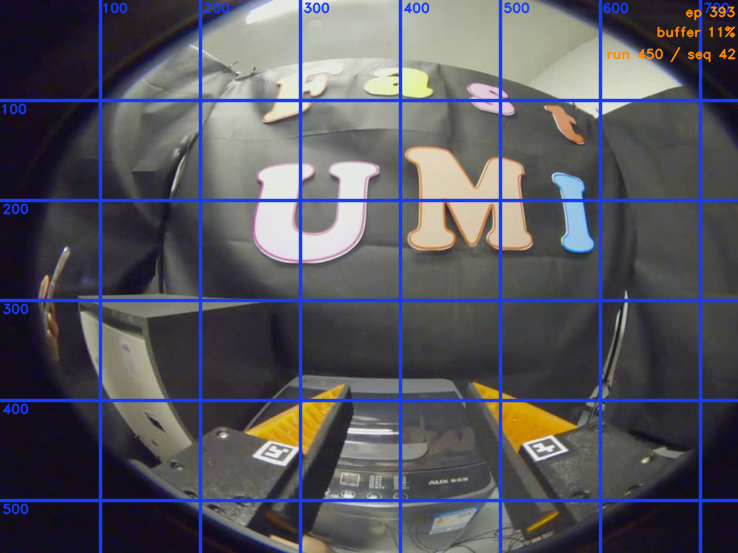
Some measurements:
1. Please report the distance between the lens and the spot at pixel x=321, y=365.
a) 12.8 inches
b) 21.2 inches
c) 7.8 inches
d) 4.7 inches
b
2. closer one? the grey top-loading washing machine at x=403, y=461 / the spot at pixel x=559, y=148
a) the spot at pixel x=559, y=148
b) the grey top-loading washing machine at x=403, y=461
b
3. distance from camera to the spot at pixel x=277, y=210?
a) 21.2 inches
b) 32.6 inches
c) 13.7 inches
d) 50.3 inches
a
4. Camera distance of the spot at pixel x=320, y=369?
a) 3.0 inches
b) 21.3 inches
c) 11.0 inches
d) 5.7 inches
b
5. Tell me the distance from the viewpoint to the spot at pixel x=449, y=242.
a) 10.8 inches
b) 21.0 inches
b
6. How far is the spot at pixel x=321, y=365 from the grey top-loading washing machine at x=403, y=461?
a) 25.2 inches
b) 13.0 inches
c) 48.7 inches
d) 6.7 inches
b
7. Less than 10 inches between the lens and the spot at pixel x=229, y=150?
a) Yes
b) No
b
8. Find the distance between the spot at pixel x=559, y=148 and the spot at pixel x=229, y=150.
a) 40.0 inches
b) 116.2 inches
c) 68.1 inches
a
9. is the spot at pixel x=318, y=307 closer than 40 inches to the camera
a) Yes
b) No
a
